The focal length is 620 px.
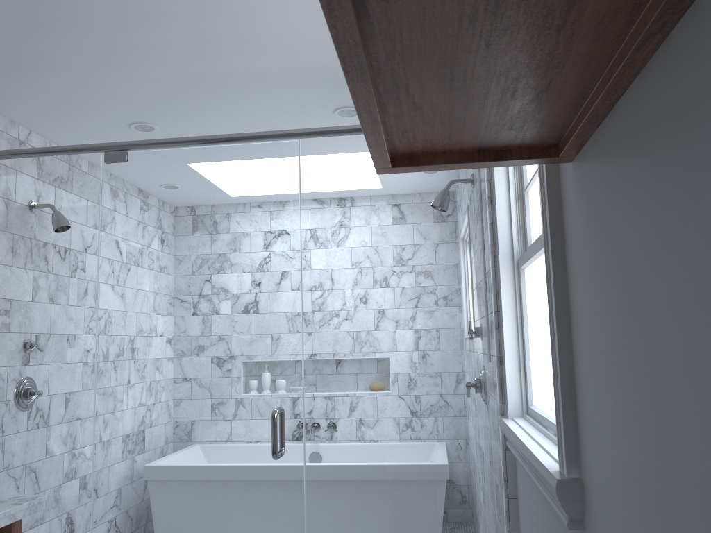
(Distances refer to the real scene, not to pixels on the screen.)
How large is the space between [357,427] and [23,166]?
170 inches

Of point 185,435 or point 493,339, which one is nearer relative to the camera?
point 493,339

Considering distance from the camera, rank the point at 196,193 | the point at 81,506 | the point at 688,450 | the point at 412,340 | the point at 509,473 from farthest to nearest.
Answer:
the point at 196,193 > the point at 412,340 > the point at 81,506 > the point at 509,473 > the point at 688,450

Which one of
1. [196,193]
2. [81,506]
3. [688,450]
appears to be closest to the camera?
[688,450]

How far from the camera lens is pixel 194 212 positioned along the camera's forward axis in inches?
295

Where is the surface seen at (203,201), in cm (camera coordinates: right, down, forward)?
(-184, -79, 745)

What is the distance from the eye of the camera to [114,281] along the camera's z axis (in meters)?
6.25

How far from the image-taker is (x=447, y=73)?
2.57ft

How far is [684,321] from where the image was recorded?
650 mm

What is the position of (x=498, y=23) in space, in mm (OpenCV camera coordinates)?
(154, -261, 663)

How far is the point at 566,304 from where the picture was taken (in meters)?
1.20

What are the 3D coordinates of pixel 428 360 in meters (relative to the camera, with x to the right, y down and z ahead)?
(0.78, 1.00, 6.58)

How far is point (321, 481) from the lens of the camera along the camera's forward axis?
511 cm

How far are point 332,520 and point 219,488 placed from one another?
38.5 inches

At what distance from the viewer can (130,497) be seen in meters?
5.37

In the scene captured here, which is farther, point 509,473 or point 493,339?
point 493,339

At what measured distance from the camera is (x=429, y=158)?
112 centimetres

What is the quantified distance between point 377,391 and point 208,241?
268cm

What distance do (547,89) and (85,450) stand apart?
5.30 meters

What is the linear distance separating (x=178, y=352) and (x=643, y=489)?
620 cm

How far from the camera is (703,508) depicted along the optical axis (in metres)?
0.63

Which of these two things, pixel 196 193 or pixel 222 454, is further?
pixel 196 193

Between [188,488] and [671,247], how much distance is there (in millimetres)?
5141
